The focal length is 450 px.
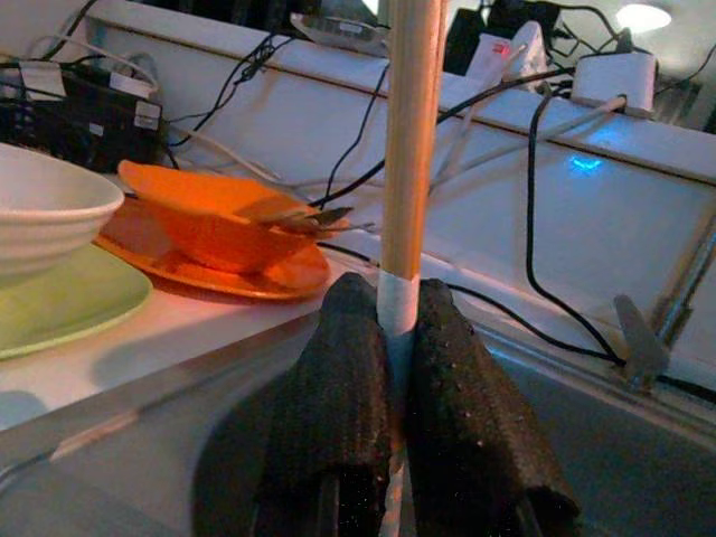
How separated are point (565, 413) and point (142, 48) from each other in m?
0.775

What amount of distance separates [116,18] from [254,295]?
0.629 meters

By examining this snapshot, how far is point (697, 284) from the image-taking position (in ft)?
1.281

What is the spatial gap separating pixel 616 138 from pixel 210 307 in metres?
0.398

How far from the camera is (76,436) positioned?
17.4cm

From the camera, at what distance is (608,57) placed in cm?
40.5

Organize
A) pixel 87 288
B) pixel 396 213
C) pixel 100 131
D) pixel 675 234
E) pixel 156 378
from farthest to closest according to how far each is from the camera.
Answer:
pixel 100 131 > pixel 675 234 > pixel 87 288 > pixel 156 378 > pixel 396 213

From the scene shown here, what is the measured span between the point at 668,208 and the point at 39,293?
20.34 inches

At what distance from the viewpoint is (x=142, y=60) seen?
70.4 cm

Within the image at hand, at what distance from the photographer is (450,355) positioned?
0.070 meters

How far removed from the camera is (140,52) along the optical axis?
703mm

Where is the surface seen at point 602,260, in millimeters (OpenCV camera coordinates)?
(252, -4, 452)

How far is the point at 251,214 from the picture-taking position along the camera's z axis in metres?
0.473

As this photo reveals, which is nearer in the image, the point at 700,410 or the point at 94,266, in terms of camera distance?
the point at 94,266

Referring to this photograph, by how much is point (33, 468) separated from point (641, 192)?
50.1 cm

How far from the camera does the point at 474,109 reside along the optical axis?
1.522 feet

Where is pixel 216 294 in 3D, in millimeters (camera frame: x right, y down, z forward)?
(-108, 24, 344)

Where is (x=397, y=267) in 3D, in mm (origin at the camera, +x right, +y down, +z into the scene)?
(7, 1, 74)

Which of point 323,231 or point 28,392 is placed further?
point 323,231

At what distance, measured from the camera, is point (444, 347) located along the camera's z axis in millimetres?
72

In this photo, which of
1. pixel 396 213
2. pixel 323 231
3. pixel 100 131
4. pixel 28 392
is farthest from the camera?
pixel 100 131

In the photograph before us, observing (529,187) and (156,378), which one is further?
(529,187)

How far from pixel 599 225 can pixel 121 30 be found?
0.758 m
